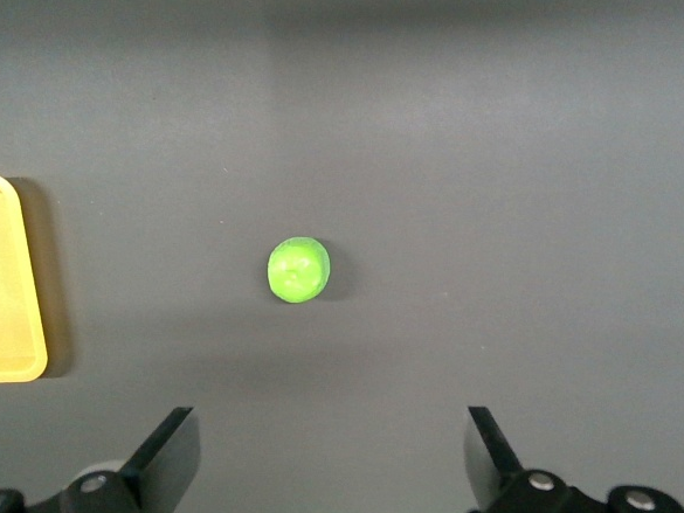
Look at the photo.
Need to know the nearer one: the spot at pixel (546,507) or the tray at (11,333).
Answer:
Going with the spot at pixel (546,507).
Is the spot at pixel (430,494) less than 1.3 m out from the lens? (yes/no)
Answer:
Yes
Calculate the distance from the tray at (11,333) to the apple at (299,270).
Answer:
It comes to 417 mm.
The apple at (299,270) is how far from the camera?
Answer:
Estimated at 498 mm.
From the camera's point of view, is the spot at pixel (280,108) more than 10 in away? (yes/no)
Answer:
Yes
